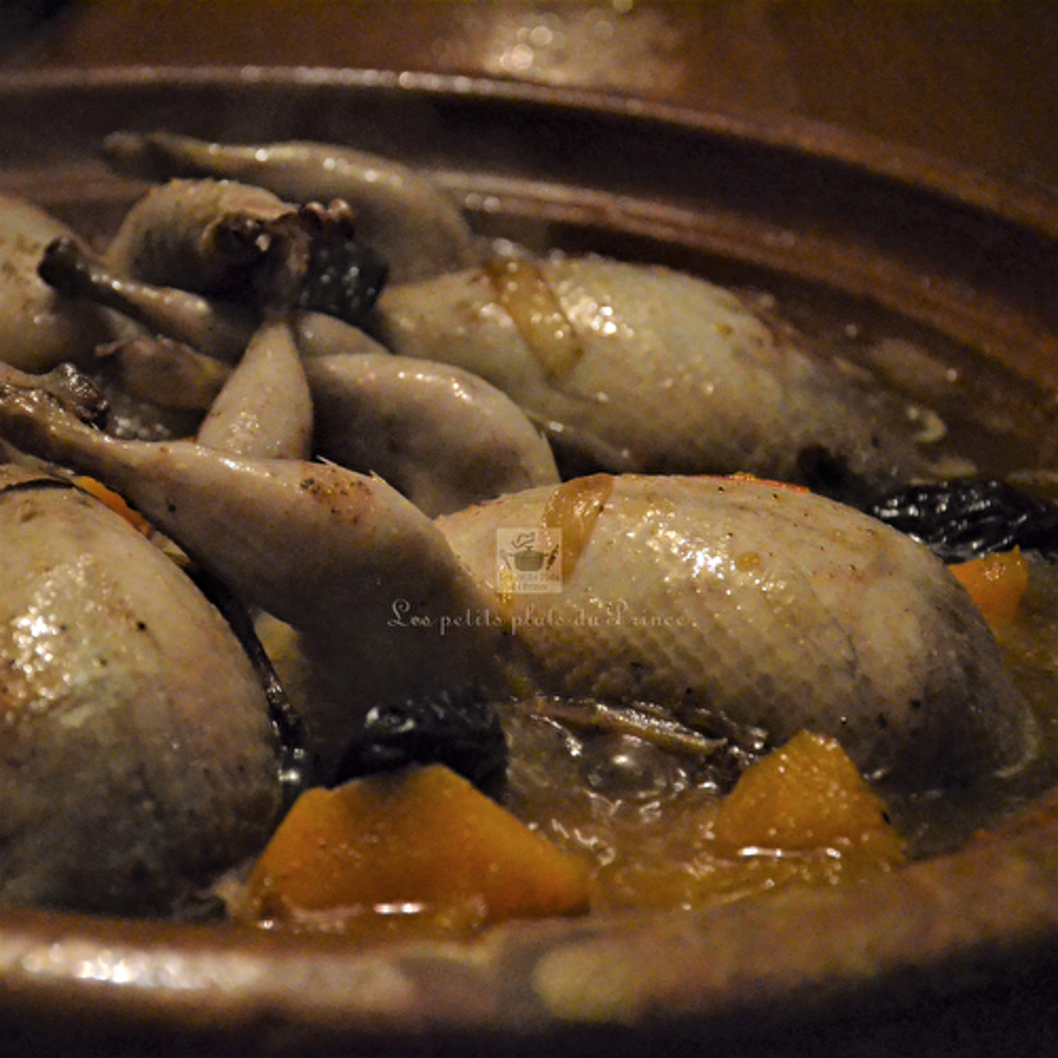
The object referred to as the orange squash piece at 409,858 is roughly 4.1 centimeters long.
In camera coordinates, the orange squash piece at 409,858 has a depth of 21.7 centimeters.
